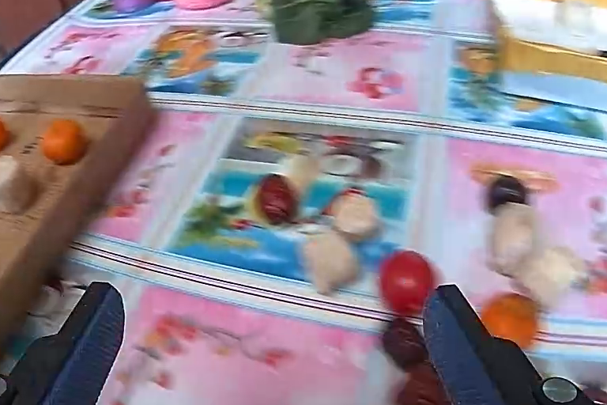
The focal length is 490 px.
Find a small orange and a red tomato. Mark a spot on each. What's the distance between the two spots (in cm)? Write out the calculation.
Small orange: pixel (65, 143), depth: about 32.3 cm
Red tomato: pixel (408, 278), depth: about 20.9 cm
Offset across the image: about 21.7 cm
Depth offset = 32.3 - 20.9 = 11.4 cm
Total distance = sqrt(offset across the image^2 + depth offset^2) = sqrt(21.7^2 + 11.4^2) = 24.5 cm
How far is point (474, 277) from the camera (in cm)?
22.9
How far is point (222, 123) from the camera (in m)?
0.35
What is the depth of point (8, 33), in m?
1.64
